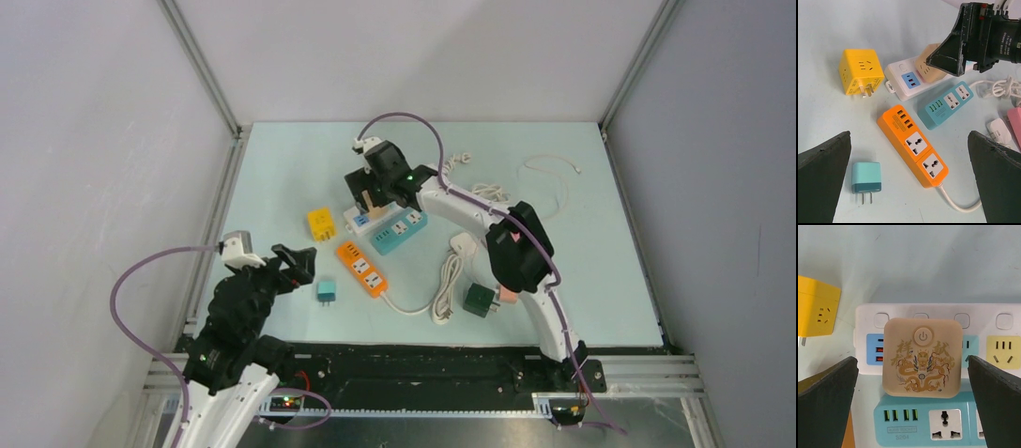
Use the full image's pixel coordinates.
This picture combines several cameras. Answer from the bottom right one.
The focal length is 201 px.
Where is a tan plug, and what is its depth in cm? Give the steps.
Position in the image: (922, 357)
Opposite edges: (921, 397), (923, 319)
Size in the image = sqrt((923 - 921)**2 + (397 - 319)**2) = 78 px
True size ~ 5.5 cm
Depth = focal length * true size / size in the image = 201 * 5.5 / 78 = 14.2 cm
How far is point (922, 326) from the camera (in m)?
0.141
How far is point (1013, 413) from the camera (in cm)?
8.2
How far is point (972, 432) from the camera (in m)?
0.209
